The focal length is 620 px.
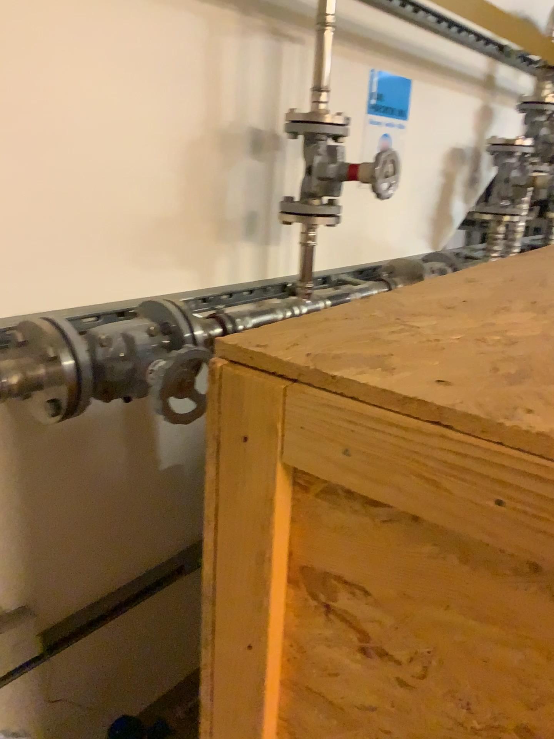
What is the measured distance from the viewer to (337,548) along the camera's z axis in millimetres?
457

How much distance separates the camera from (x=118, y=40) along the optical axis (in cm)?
110

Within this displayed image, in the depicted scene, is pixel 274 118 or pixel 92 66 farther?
pixel 274 118

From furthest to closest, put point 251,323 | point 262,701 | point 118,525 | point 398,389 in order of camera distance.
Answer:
point 118,525 → point 251,323 → point 262,701 → point 398,389

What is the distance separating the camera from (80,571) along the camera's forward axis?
135 centimetres

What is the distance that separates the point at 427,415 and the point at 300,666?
271mm

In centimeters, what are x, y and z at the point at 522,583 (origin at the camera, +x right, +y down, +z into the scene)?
(15, 14, 38)

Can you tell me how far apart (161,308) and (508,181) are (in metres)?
1.63

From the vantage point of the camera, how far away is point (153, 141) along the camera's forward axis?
1.21 metres

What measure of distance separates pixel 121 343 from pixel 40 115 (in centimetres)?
42

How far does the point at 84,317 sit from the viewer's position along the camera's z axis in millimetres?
1002

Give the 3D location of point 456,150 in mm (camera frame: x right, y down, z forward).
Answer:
(636, -746, 2174)

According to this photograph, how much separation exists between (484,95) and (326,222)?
121 cm

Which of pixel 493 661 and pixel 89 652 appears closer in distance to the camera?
pixel 493 661

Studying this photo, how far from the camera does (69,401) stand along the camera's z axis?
94 centimetres

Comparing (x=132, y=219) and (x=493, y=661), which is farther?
(x=132, y=219)

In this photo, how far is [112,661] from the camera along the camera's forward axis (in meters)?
1.51

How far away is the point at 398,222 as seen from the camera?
2.02 metres

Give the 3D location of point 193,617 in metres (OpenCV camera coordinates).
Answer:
(-0.23, 0.71, 1.71)

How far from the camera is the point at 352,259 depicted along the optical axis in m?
1.85

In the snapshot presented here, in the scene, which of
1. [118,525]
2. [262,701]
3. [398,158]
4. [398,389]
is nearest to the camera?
[398,389]

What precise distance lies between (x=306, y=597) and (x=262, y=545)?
0.19 ft

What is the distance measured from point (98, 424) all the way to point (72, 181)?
489 millimetres
